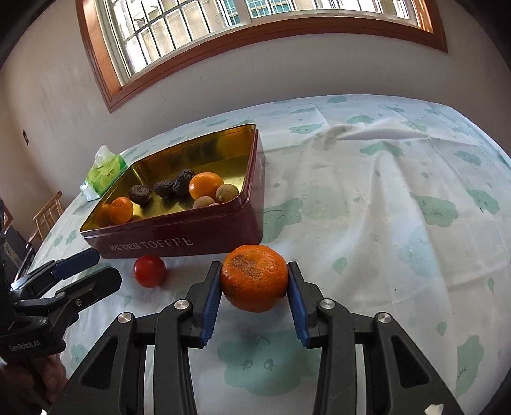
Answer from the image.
After turning the printed photo 180 degrees, which side of the orange located at (x=254, y=271) is the red tomato located at (x=149, y=271) on, left or right?
Right

Working right-to-left across the frame, which of the orange located at (x=254, y=271) and the red tomato located at (x=149, y=271) gets handled last, the red tomato located at (x=149, y=271) or the orange located at (x=254, y=271)?
The red tomato

